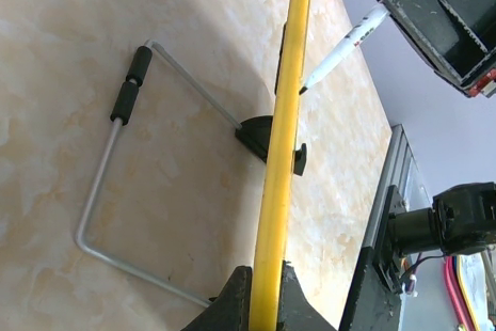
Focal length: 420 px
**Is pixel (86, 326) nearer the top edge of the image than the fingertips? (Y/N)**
N

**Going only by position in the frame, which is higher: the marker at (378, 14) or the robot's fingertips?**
the marker at (378, 14)

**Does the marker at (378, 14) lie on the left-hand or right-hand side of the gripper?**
right

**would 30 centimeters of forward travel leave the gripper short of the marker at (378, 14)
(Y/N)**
N

